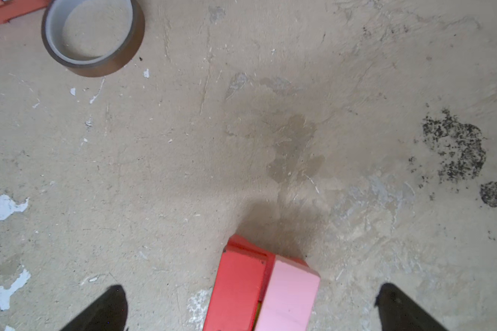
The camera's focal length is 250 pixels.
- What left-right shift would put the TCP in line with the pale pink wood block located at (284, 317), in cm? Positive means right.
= 2.2
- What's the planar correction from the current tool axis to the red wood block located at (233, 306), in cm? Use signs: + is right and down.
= -0.9, 6.2
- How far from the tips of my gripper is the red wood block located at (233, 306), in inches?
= 2.9
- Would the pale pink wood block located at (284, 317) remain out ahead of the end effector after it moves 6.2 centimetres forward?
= no
